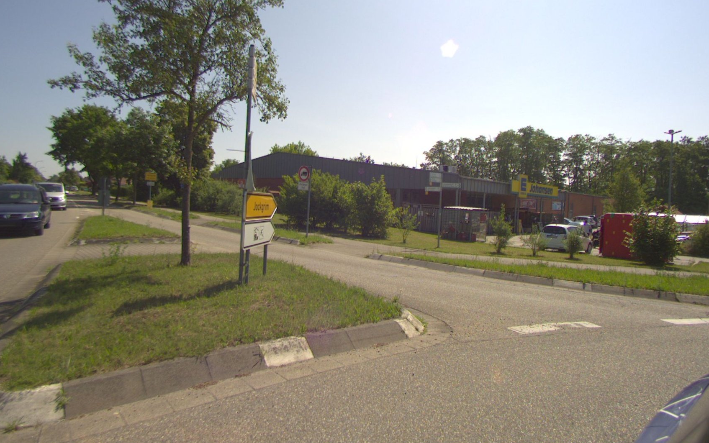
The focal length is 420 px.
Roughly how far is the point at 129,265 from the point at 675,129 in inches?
1355

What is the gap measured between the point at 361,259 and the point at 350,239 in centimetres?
730

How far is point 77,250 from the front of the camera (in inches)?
396

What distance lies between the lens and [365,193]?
22.0 meters

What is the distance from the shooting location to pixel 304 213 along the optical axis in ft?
78.4

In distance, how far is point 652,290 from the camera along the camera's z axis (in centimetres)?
918

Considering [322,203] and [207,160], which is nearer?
[322,203]

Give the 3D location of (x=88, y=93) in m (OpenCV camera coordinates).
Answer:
(-4.26, -1.97, 6.42)

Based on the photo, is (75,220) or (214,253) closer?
(214,253)

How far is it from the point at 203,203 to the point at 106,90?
3236 centimetres

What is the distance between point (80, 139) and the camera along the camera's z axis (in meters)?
59.7

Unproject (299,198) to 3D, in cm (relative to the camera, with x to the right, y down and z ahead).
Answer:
(-331, -134, 2467)

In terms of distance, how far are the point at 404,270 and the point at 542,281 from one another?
3182 millimetres

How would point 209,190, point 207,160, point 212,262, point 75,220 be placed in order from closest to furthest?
point 212,262 < point 75,220 < point 209,190 < point 207,160

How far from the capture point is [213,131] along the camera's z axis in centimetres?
4655

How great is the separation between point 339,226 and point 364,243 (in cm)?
645

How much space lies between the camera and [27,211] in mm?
12653

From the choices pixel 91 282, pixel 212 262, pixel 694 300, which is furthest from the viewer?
pixel 694 300

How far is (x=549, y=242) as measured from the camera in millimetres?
22573

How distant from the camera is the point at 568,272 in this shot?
33.6 ft

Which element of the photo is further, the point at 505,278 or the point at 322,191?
the point at 322,191

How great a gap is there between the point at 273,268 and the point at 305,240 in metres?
7.93

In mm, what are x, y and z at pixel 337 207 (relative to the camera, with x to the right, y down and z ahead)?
(-1005, -766, 23673)
